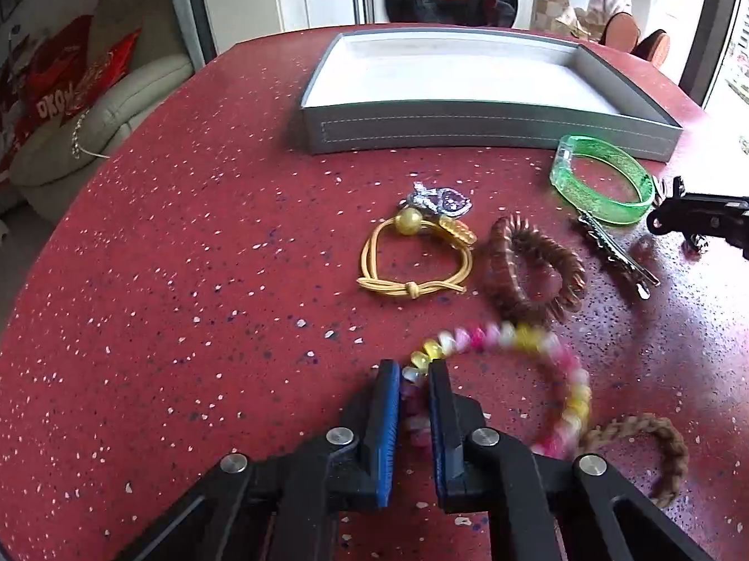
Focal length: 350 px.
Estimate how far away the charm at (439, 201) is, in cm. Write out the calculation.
Physical size ≈ 3.4 cm
Opposite edges: (407, 196), (470, 207)
Apparent size = √((470 − 407)² + (207 − 196)²) = 64 px
Depth = focal length × physical size / apparent size = 350 × 3.4 / 64 = 18.6 cm
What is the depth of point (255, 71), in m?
0.343
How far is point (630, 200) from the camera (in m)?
0.192
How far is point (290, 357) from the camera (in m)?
0.134
